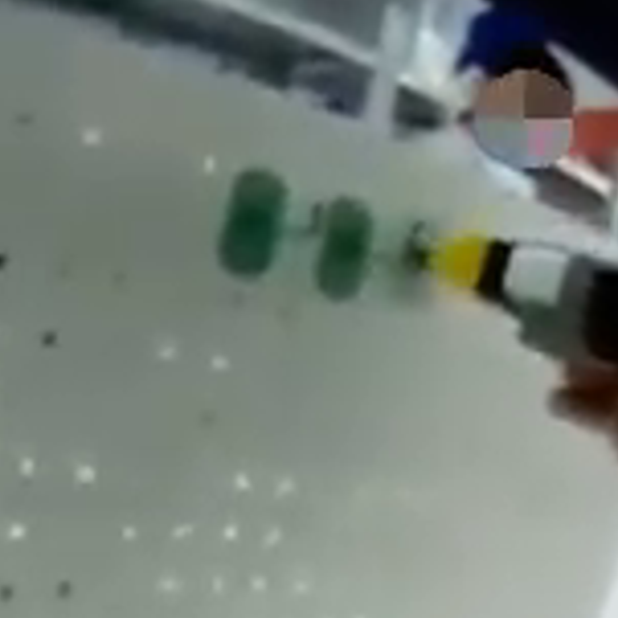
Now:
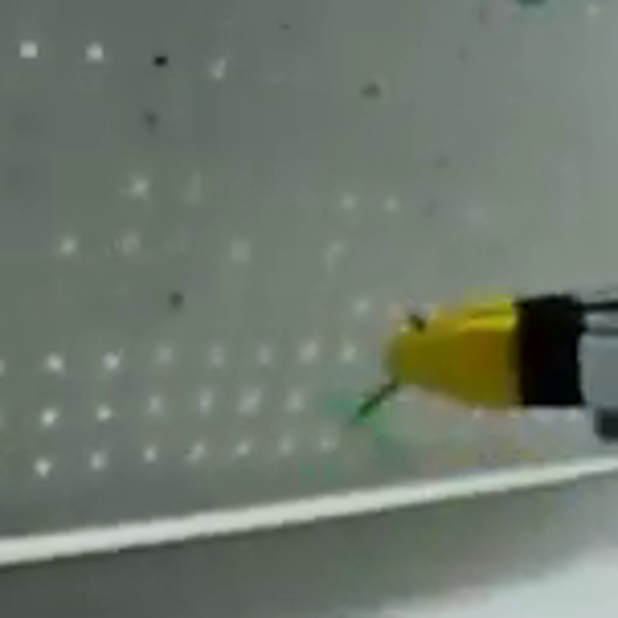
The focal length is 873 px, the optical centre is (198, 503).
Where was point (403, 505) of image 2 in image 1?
out of view
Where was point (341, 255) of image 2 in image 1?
[224, 586]
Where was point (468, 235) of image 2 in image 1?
[355, 552]
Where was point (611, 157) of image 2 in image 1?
[502, 455]
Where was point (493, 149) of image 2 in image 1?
[379, 465]
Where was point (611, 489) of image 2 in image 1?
out of view
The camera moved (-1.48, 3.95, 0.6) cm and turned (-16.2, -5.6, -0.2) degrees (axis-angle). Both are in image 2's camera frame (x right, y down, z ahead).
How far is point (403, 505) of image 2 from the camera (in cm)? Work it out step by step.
In image 1: out of view, so can't triangulate
Estimated depth ≈ 51.9 cm
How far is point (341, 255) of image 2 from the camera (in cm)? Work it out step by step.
In image 1: (224, 586)
Lens distortion: too large to triangulate
Estimated depth ≈ 39.1 cm
